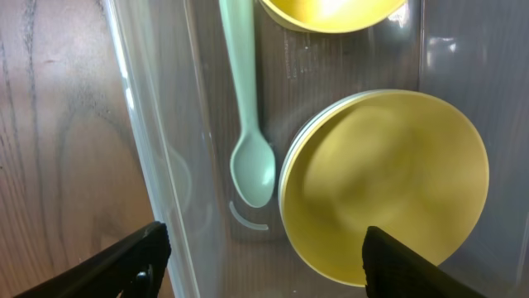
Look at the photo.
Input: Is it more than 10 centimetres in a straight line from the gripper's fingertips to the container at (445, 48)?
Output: yep
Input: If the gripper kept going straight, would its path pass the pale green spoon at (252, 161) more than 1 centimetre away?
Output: yep
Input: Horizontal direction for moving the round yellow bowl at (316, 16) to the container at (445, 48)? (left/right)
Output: right
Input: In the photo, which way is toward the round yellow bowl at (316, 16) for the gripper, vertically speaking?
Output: up
